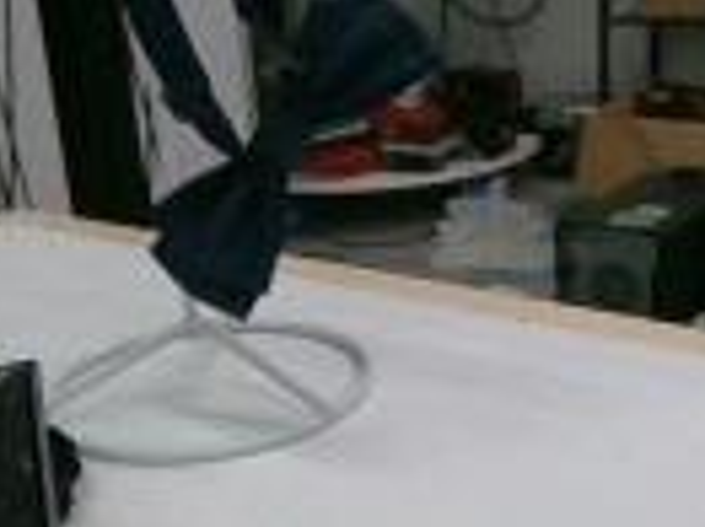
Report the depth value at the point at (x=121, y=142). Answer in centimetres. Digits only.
165.6

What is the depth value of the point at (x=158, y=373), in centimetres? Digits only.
51.1

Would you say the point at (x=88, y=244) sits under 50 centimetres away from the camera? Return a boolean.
False

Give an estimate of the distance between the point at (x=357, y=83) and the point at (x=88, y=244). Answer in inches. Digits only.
14.1

